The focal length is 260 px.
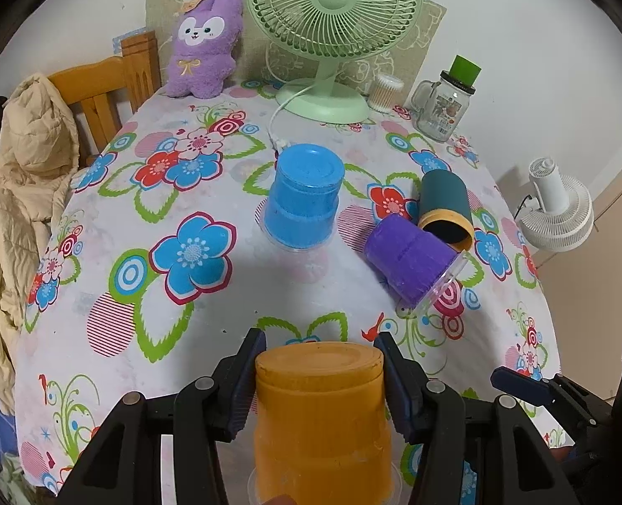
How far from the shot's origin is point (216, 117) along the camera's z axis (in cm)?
35.1

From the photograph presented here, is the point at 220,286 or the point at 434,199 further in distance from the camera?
the point at 434,199

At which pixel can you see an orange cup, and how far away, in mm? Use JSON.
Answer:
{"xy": [321, 419], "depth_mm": 74}

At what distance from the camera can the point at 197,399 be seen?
67 mm

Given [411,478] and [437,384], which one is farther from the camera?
[411,478]

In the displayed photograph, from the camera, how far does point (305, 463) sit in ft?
0.226

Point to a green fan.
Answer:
(326, 39)

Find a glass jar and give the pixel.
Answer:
(444, 101)

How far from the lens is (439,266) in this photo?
0.587 ft

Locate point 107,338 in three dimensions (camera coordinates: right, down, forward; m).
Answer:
(-0.180, 0.072, 0.163)

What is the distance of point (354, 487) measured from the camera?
64mm

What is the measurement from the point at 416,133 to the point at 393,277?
0.371 m

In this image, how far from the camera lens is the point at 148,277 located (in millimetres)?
202

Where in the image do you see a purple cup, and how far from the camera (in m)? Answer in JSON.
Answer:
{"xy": [410, 254], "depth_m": 0.196}

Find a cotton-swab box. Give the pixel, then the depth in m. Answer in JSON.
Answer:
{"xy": [383, 93], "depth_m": 0.424}

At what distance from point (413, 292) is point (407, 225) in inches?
2.34

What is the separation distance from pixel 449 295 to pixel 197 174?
318 millimetres

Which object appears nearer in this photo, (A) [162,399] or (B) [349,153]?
(A) [162,399]

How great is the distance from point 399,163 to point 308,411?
14.45 inches

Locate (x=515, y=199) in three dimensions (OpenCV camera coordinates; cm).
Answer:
(76.5, -21.5, 72.7)

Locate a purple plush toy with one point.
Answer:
[203,44]

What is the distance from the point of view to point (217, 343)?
18.5 centimetres

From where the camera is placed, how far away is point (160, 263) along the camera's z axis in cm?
21.1
